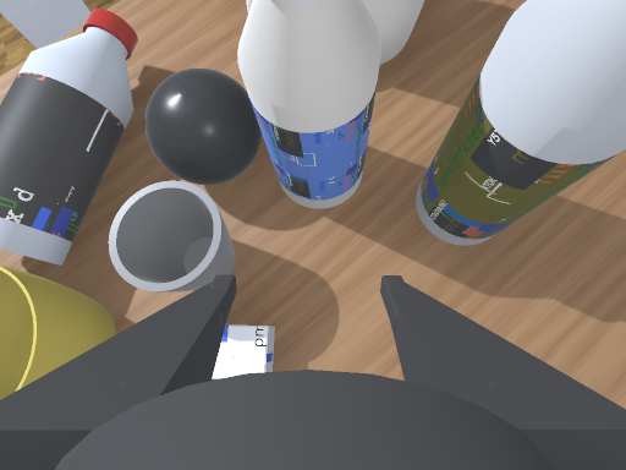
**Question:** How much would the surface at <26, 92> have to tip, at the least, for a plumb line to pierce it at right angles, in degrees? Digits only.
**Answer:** 0

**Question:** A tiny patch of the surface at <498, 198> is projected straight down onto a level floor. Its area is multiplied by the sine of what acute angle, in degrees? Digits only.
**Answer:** 0

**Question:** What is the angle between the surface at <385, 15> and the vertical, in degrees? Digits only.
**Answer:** 3

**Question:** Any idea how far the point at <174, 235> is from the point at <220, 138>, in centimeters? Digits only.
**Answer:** 6.5

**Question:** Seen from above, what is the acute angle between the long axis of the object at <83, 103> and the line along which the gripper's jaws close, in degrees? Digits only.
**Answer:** 75

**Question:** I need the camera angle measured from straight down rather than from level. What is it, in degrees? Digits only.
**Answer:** 17

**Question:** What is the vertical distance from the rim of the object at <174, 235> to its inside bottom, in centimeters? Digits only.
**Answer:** 5.7

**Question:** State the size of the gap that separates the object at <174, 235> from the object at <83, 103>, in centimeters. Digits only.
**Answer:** 5.1

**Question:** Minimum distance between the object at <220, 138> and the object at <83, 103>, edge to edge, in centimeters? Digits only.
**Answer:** 2.8

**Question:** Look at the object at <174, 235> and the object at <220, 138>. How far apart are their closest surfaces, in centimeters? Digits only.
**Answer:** 1.5

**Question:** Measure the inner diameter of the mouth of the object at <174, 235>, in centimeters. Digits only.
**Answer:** 4.7

